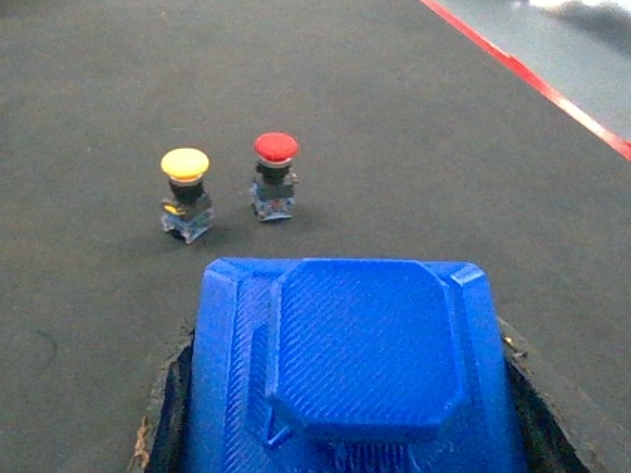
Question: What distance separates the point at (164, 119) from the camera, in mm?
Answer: ~710mm

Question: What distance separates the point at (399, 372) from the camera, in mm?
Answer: ~74mm

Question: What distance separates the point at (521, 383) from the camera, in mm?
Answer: ~82mm

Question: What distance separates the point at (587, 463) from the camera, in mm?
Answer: ~70mm

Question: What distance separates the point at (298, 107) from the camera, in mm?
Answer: ~766mm

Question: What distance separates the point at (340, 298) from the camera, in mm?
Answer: ~81mm

